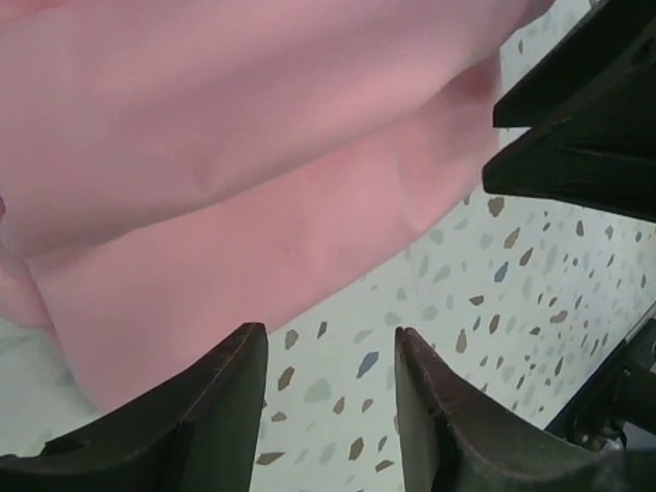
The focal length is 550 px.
Question: Can you tell if pixel <149, 293> is closer to the camera than pixel <178, 77>? Yes or no?
Answer: no

Question: Can you tell if pixel <139, 355> is closer to the camera than pixel <241, 92>? Yes or no?
Answer: no

Question: Can you tell if pixel <352, 388> is closer to the camera than pixel <191, 236>? Yes or no?
Answer: no

Question: Compute the depth of pixel <580, 183> in camera coordinates. [cm] Tell me briefly.
Answer: It's roughly 20.7 cm from the lens.

Question: How far from pixel <149, 293> is pixel <139, 355> (cm)? Tell me briefly.
Answer: roughly 2.7 cm

